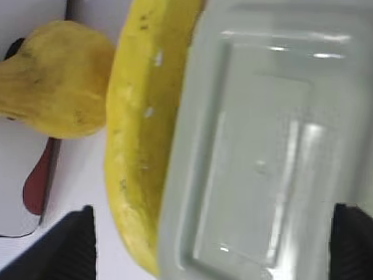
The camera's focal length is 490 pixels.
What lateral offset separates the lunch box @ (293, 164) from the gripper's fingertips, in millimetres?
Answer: Right 31 mm.
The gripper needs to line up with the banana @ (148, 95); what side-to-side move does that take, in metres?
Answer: Left 0.031 m.
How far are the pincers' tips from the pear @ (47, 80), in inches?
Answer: 7.6 in.
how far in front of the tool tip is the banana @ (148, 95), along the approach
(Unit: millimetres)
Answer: 152 mm.
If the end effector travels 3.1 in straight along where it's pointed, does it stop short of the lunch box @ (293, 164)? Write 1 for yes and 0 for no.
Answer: 0
